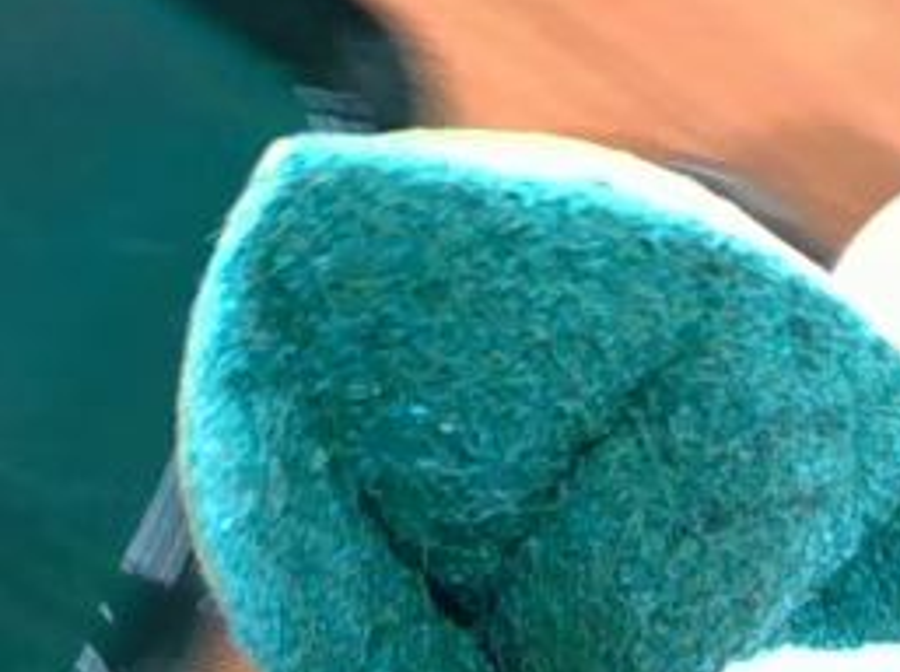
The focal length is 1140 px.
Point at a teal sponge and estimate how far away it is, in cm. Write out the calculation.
Location: (583, 467)
Edges: (263, 667), (807, 266)
Span in pixels = √((807 − 263)² + (667 − 266)²) = 676 px
Real span ≈ 4.7 cm
Distance from the camera = focal length × real span / span in pixels = 1140 × 4.7 / 676 = 7.9 cm
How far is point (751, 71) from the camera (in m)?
0.37
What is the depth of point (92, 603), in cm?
23.9
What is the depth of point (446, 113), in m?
0.31
